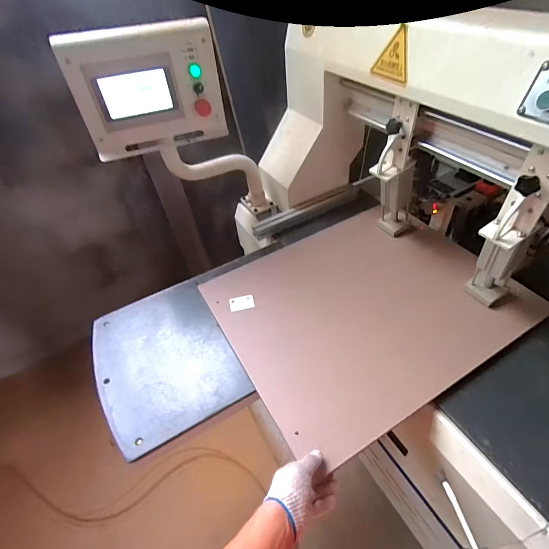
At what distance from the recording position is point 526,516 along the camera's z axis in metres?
0.553

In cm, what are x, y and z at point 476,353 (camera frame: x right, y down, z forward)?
(43.3, 17.0, 71.5)

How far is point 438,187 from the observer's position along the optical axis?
3.626ft

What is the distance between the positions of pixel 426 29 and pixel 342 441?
0.793m

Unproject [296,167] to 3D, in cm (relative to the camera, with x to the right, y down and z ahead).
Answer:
(6.8, -33.7, 104.9)

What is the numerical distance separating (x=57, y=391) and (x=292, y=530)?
4.710 feet

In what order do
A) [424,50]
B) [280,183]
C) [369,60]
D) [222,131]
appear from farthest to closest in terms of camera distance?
[280,183] > [222,131] > [369,60] > [424,50]

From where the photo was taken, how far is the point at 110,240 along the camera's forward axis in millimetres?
1537

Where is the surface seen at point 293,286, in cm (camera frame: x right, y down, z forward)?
(4.9, 3.2, 86.9)

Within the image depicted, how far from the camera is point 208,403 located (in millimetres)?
707

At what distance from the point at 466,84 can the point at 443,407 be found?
61.6cm

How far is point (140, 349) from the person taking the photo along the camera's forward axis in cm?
81.5

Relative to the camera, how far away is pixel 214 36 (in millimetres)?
1134

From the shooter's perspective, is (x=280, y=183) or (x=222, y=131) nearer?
(x=222, y=131)

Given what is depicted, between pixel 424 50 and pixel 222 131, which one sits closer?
pixel 424 50

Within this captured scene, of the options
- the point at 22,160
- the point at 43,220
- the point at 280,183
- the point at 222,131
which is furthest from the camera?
the point at 43,220

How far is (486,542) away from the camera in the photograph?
667mm

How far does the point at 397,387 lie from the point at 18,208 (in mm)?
1444

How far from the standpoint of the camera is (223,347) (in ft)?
2.604

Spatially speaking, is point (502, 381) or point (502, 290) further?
point (502, 290)

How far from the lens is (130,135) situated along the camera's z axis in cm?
88.7

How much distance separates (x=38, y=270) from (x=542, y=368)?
1.711 m

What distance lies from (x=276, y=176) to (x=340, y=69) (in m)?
0.360
